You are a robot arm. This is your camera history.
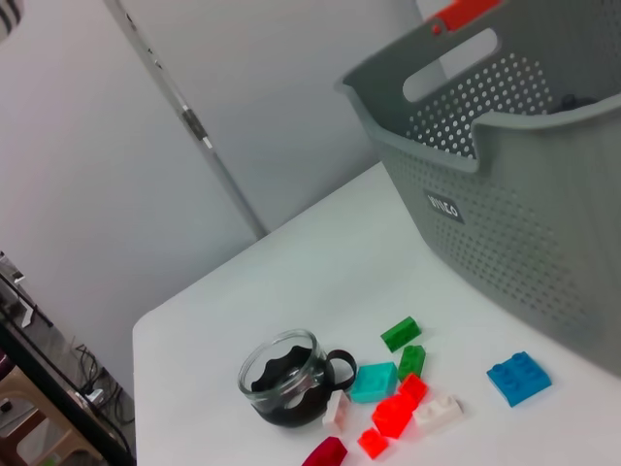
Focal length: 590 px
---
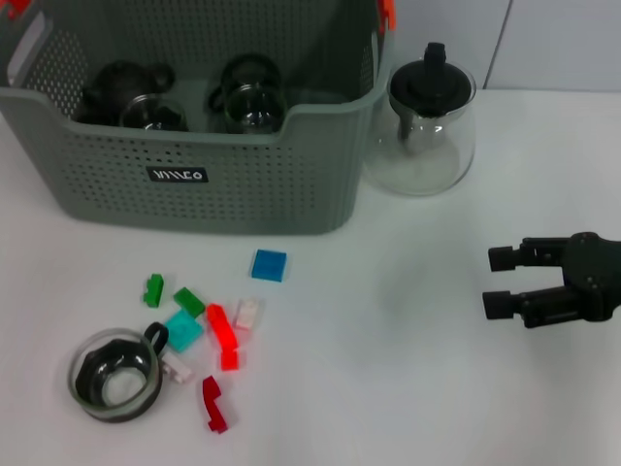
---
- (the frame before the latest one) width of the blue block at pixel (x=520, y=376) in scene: 33 mm
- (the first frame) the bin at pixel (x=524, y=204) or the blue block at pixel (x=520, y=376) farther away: the blue block
